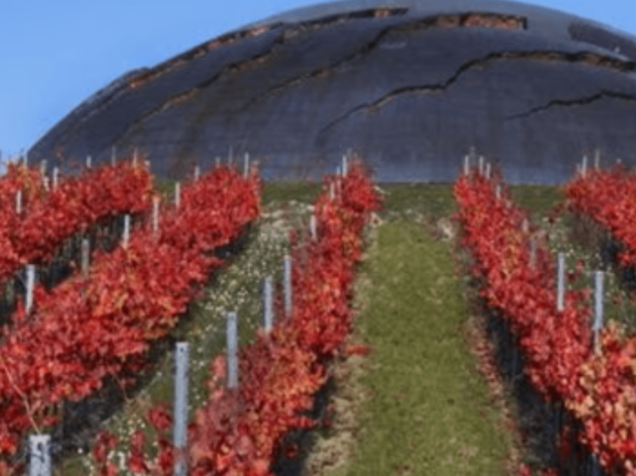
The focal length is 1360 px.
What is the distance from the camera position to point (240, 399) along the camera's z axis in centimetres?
1551

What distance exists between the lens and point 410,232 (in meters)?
39.4

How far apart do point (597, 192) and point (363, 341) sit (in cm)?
1497

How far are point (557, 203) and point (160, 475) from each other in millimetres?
35581

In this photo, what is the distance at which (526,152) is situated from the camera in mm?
58510

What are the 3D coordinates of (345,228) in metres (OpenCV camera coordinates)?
(0.70, -0.23, 35.01)

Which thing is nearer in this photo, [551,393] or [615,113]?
[551,393]

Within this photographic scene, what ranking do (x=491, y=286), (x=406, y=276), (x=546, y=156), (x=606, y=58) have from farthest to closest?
(x=606, y=58)
(x=546, y=156)
(x=406, y=276)
(x=491, y=286)

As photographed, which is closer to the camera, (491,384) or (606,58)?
(491,384)

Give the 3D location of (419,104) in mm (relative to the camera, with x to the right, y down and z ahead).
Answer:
(4581, -6034, 61547)

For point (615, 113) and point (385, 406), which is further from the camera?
point (615, 113)

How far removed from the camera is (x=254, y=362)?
679 inches

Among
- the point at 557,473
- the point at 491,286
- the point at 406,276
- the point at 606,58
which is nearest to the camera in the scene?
the point at 557,473

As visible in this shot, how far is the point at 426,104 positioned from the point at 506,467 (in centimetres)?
4289

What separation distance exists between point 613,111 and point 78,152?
25.8 m

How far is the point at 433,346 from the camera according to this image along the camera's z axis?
26.9 m

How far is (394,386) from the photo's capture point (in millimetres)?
24248

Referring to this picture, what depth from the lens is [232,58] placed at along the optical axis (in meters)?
70.8

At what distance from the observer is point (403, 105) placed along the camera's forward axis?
61445 millimetres

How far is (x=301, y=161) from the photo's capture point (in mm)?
58767

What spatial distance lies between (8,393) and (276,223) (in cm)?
2338

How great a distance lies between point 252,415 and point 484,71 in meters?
51.5

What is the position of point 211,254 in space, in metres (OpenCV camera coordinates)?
(-2.73, 0.43, 35.38)
